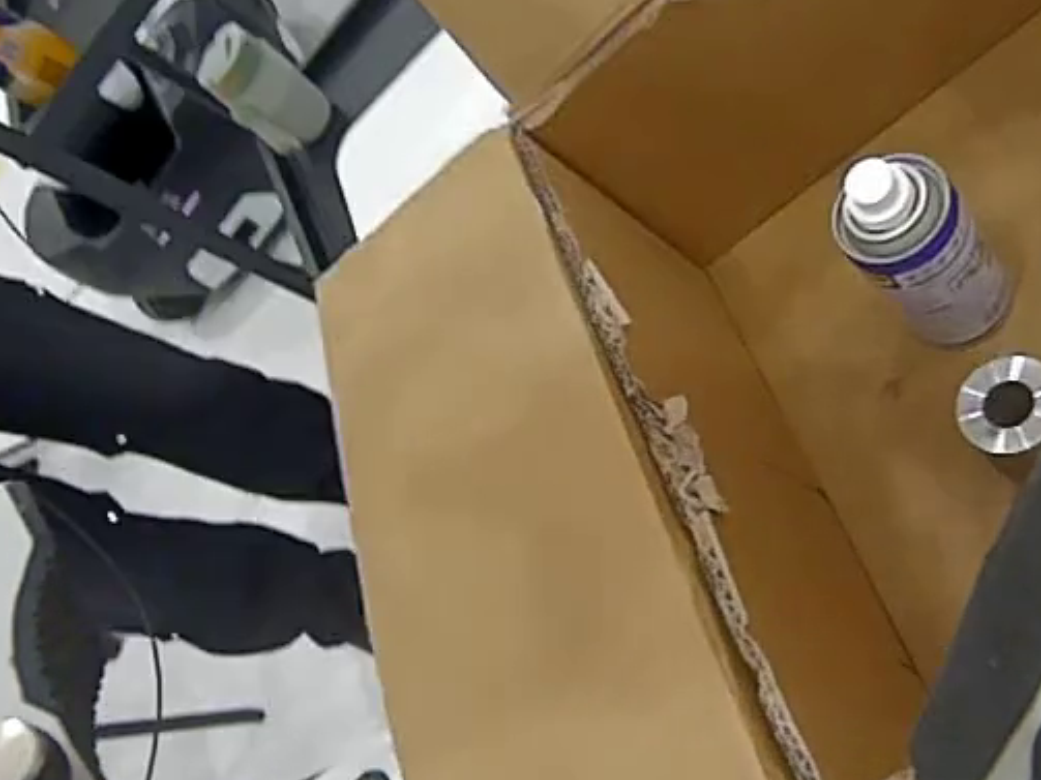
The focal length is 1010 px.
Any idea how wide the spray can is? 4.3 centimetres
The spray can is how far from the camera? 36.4 centimetres
